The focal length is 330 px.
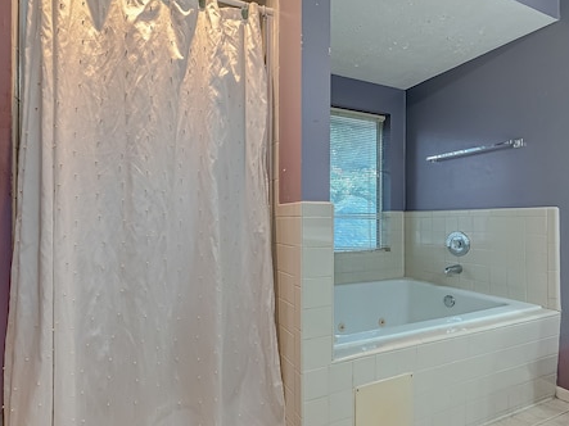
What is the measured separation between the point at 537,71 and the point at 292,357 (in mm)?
2117

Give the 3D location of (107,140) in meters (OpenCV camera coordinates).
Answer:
(-0.59, -0.24, 1.07)

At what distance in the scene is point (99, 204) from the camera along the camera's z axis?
105cm

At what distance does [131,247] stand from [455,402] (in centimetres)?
152

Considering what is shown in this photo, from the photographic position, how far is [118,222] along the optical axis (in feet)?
3.54

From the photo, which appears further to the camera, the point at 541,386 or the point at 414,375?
the point at 541,386

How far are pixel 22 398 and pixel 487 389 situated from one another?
187 centimetres

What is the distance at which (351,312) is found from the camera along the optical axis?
2437 millimetres

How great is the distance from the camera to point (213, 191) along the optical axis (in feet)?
3.96

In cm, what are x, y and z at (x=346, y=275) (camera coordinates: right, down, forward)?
(47, 49, 259)

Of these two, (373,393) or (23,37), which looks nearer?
(23,37)

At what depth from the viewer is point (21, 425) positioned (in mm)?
928

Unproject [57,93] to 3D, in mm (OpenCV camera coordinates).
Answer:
(-694, -365, 974)

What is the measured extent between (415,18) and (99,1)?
1586 millimetres

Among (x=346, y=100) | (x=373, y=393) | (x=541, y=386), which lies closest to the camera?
(x=373, y=393)

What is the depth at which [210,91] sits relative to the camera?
1.23 m

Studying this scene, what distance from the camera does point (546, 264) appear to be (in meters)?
1.92

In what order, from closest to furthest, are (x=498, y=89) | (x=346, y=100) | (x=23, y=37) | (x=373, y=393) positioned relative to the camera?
(x=23, y=37), (x=373, y=393), (x=498, y=89), (x=346, y=100)

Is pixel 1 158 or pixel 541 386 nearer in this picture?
pixel 1 158

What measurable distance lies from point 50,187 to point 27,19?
52 cm

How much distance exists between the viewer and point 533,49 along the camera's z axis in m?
2.01

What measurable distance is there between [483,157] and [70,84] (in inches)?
93.0

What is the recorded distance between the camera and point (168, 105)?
116 centimetres
